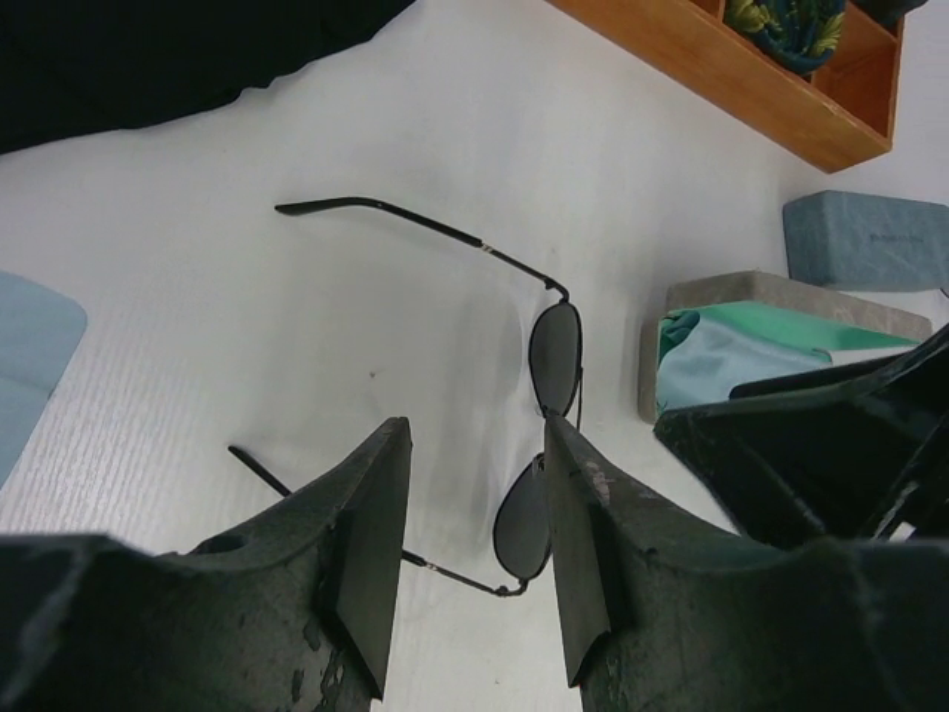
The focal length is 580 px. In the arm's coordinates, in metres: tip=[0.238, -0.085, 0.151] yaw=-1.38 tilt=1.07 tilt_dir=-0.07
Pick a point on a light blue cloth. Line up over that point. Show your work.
Light blue cloth: pixel (40, 322)
Going straight down, the gripper lands at: (353, 431)
Gap right in the picture: about -0.126 m
Gap up in the picture: about 0.044 m
Picture right, in the arm's axes = (cos(yaw), sin(yaw)) = (cos(-1.38), sin(-1.38)) = (0.190, -0.982)
Picture up, in the arm's axes = (-sin(yaw), cos(yaw)) = (0.982, 0.190)
Move = gap right * picture right + gap up * picture up = -0.126 * (0.190, -0.982) + 0.044 * (0.982, 0.190) = (0.019, 0.132) m
Goal = tip + move = (0.238, -0.085) + (0.019, 0.132) = (0.257, 0.047) m
Distance to move = sqrt(0.019^2 + 0.132^2) = 0.133 m
Already lined up (within 0.02 m)? 0.133 >= 0.02, so no
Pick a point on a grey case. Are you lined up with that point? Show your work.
Grey case: pixel (851, 241)
Going straight down, the gripper lands at: (353, 431)
Gap right in the picture: about 0.336 m
Gap up in the picture: about 0.130 m
Picture right, in the arm's axes = (cos(yaw), sin(yaw)) = (cos(-1.38), sin(-1.38)) = (0.190, -0.982)
Picture up, in the arm's axes = (-sin(yaw), cos(yaw)) = (0.982, 0.190)
Move = gap right * picture right + gap up * picture up = 0.336 * (0.190, -0.982) + 0.130 * (0.982, 0.190) = (0.192, -0.305) m
Goal = tip + move = (0.238, -0.085) + (0.192, -0.305) = (0.430, -0.390) m
Distance to move = sqrt(0.192^2 + (-0.305)^2) = 0.360 m
Lined up (within 0.02 m)? 0.360 >= 0.02, so no
